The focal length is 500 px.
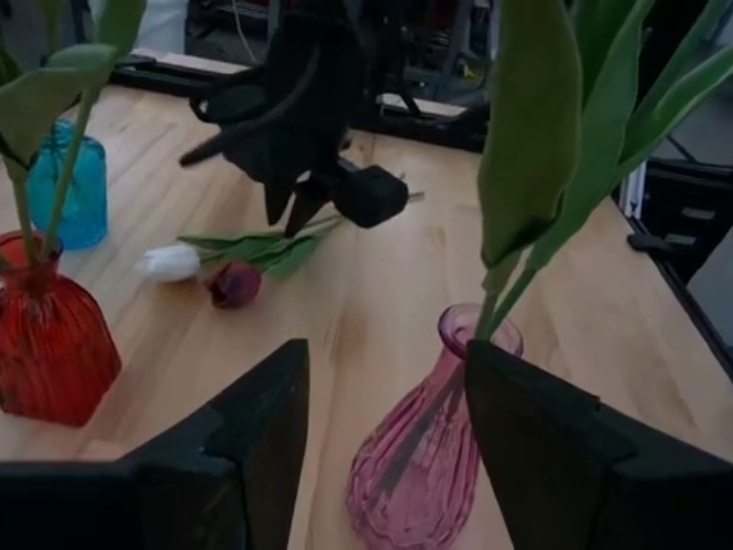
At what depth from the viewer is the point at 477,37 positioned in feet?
9.767

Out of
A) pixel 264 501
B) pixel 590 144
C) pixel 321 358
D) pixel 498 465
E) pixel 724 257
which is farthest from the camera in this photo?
pixel 724 257

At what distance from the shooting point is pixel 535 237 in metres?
0.127

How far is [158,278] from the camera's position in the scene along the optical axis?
15.48 inches

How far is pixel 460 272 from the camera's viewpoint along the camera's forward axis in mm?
485

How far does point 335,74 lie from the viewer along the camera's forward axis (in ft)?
0.956

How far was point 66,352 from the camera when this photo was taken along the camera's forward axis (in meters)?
0.274

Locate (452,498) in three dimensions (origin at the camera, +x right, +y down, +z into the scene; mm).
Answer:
(42, 110, 243)

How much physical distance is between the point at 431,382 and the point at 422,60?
3216 mm

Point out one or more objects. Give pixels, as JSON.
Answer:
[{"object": "pink glass vase", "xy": [428, 443]}]

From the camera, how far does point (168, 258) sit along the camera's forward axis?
39.0cm

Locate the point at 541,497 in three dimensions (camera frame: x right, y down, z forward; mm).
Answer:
(26, 33, 75)

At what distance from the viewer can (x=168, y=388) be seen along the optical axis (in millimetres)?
324

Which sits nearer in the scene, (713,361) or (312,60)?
(312,60)

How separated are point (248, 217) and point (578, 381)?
1.100 ft

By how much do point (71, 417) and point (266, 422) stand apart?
0.935ft

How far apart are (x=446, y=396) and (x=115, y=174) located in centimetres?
45.6

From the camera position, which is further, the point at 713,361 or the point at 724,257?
the point at 724,257
